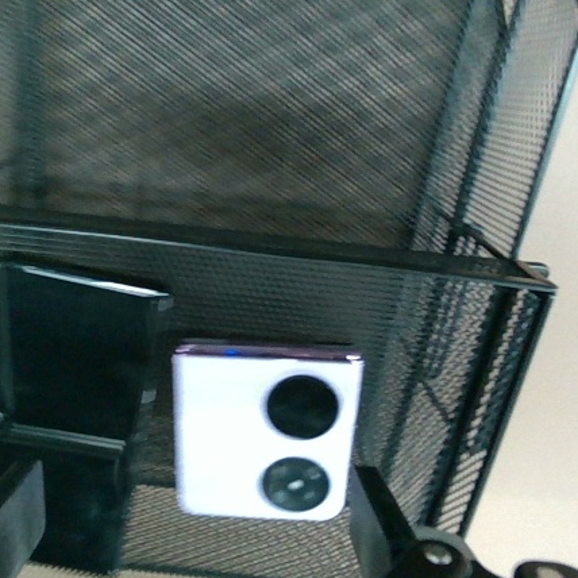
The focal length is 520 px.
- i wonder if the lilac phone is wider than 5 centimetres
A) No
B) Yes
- B) Yes
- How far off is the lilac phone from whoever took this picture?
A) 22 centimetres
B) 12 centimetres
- A) 22 centimetres
